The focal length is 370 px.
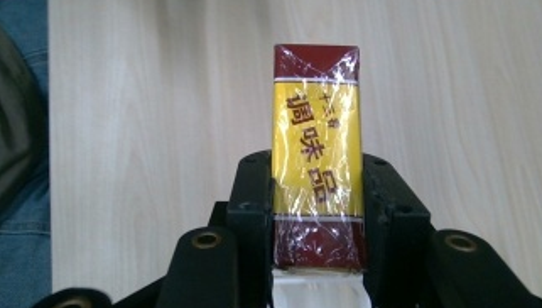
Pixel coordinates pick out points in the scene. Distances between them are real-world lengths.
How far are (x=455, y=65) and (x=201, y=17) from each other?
0.813ft

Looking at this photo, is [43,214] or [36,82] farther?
[36,82]

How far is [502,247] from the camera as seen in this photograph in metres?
0.325

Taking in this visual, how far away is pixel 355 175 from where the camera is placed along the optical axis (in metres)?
0.091

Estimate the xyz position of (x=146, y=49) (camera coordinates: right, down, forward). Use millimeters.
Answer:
(-113, -94, 334)

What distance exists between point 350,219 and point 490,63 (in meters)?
0.351

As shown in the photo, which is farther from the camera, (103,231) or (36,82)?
(36,82)

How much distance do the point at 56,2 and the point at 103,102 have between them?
0.106 meters

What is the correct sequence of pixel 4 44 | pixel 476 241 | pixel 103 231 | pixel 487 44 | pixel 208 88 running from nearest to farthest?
pixel 476 241, pixel 103 231, pixel 208 88, pixel 487 44, pixel 4 44

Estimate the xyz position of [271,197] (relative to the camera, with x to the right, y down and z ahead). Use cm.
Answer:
(0.0, 1.0, 8.5)

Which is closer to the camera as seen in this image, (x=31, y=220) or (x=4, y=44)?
(x=31, y=220)

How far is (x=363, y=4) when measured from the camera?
0.359 metres

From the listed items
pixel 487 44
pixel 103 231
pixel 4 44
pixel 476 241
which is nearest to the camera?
pixel 476 241

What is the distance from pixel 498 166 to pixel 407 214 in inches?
12.83

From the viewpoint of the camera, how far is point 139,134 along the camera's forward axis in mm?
320

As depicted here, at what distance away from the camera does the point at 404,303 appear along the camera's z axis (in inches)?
3.02

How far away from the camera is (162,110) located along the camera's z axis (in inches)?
12.81

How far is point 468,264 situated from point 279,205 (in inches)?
1.67

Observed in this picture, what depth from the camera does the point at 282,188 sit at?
0.091 metres

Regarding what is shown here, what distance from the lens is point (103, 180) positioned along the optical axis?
31.1 centimetres

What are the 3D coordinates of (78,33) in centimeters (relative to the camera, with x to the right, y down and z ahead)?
(-17.4, -10.9, 33.2)

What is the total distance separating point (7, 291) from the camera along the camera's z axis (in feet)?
1.201

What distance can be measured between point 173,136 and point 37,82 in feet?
0.715
